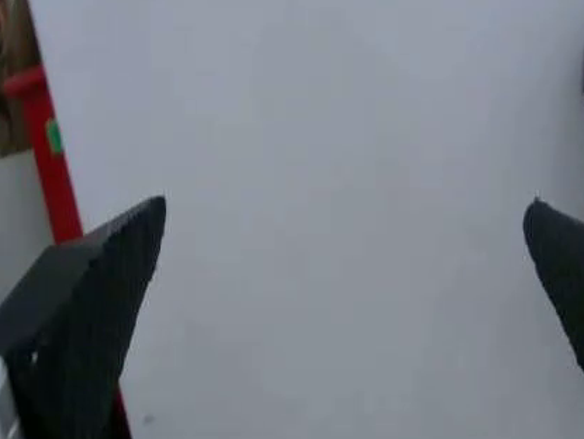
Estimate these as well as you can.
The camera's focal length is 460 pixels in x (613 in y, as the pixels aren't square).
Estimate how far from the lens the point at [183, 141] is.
approx. 22 in
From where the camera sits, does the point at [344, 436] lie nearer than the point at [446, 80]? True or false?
false
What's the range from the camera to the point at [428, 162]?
approx. 20 in
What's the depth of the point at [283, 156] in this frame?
approx. 21 in
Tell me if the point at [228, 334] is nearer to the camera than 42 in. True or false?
true
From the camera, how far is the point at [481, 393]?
approx. 22 in
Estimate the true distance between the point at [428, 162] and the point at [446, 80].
approx. 3 in
